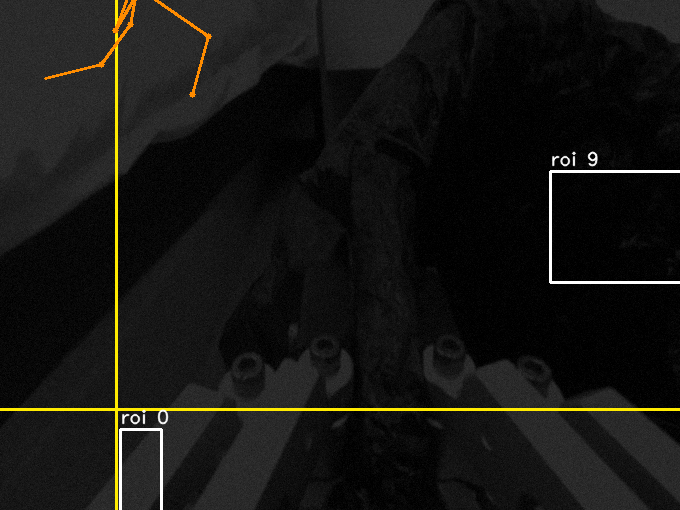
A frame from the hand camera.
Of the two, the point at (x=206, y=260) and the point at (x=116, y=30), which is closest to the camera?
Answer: the point at (x=116, y=30)
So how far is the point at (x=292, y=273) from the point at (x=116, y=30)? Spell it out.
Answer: three hundred twenty-five millimetres
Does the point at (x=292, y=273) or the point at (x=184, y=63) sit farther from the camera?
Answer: the point at (x=184, y=63)
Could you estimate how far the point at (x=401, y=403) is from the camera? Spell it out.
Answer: ninety millimetres
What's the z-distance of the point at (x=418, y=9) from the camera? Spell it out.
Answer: six hundred seventy-two millimetres
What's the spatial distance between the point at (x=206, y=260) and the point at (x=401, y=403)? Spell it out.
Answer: five hundred eighty-one millimetres
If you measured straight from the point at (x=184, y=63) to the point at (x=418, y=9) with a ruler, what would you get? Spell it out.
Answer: four hundred thirty millimetres
